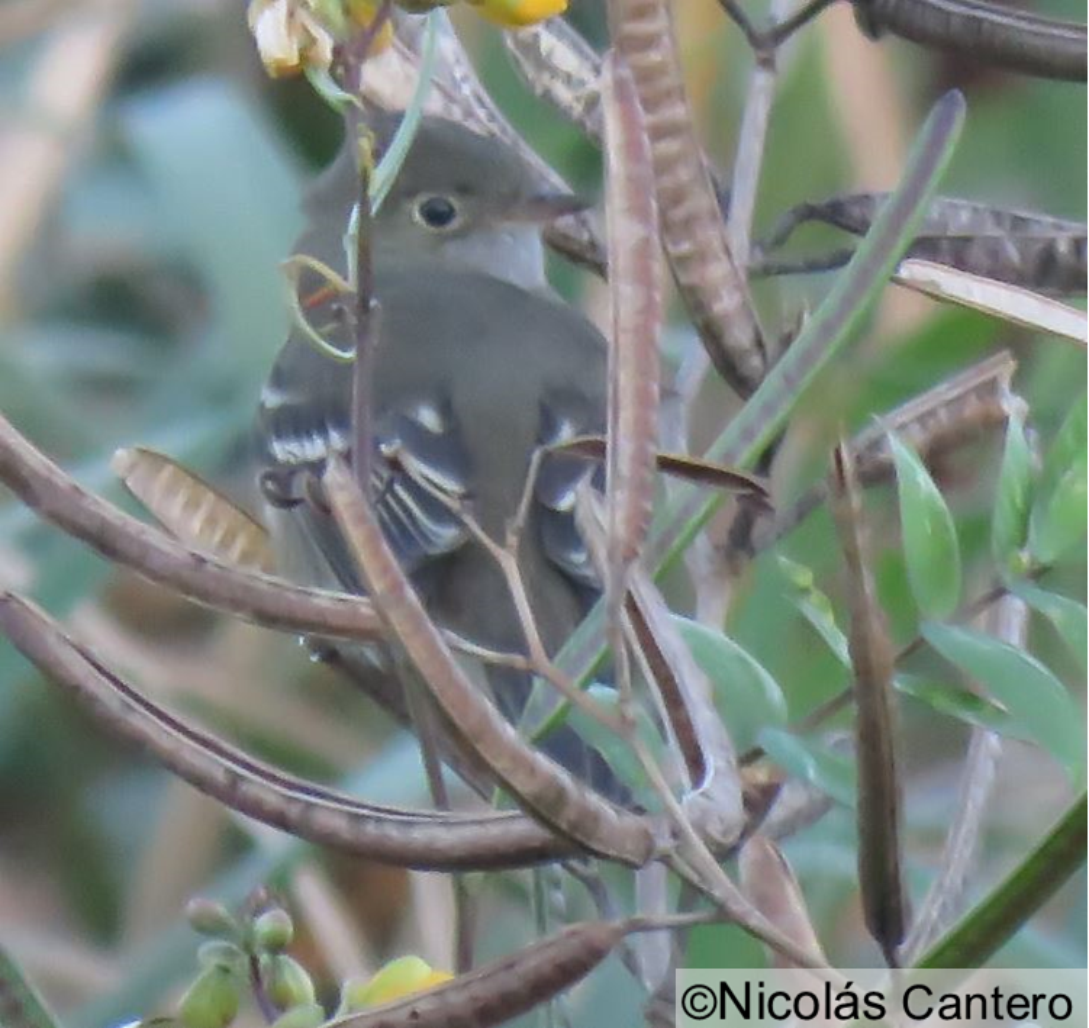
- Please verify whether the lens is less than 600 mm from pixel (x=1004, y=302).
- yes
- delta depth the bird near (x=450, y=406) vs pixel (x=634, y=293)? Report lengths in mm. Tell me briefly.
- 245 mm more distance.
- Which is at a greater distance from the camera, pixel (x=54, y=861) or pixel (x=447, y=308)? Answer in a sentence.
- Pixel (x=54, y=861), it's more distant.
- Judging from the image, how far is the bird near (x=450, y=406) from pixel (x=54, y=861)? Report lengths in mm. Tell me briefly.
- Around 200 mm, point to point.
